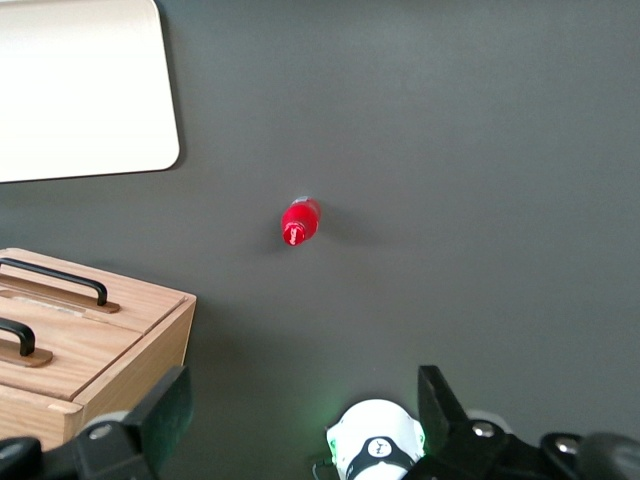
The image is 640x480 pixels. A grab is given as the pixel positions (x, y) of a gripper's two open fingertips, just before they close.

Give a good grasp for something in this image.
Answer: [[279, 209], [317, 249]]

